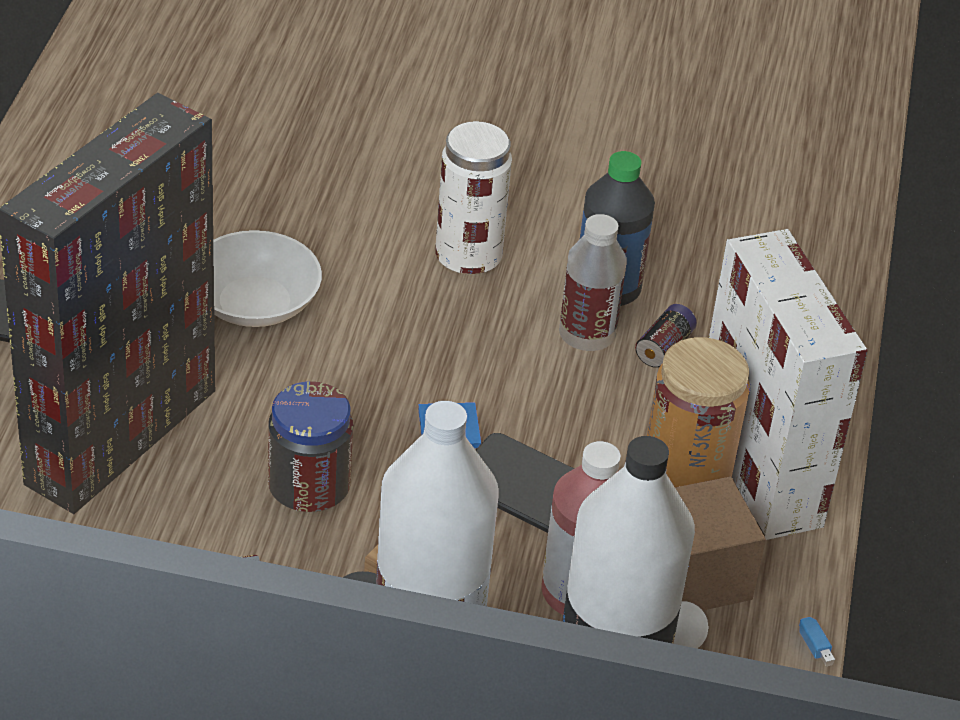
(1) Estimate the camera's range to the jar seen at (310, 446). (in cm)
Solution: 200 centimeters
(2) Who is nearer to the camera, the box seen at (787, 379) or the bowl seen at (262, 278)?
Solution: the box
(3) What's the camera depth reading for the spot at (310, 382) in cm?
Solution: 204 centimeters
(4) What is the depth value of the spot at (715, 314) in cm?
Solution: 208 centimeters
